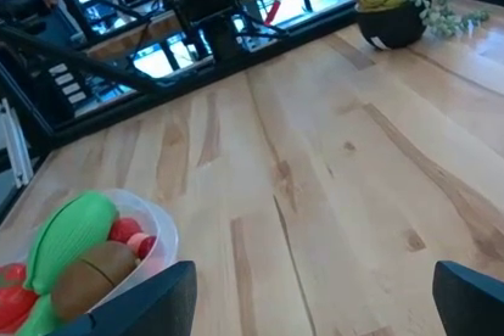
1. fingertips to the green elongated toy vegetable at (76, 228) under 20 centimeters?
nope
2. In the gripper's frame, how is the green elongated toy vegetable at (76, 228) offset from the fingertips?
left by 17.6 centimeters, then down by 6.3 centimeters, then forward by 18.5 centimeters
